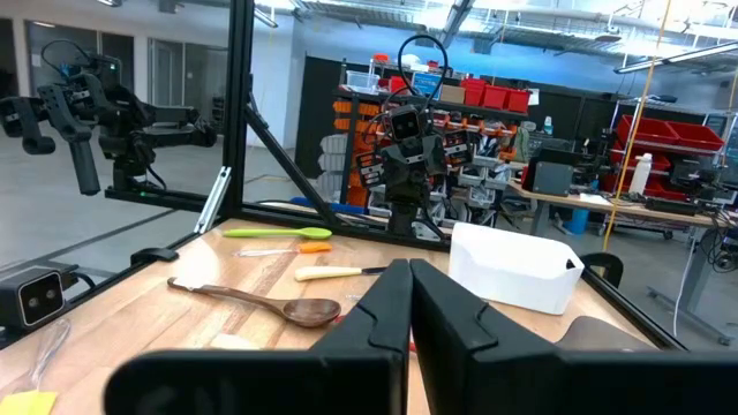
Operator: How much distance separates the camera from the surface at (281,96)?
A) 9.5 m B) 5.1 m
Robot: B)
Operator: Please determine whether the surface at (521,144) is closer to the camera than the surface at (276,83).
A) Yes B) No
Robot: A)
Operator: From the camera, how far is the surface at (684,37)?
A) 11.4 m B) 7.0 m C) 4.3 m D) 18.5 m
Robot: C)
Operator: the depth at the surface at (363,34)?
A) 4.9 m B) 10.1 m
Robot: A)
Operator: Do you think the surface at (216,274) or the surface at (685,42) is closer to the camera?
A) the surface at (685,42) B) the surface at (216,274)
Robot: B)
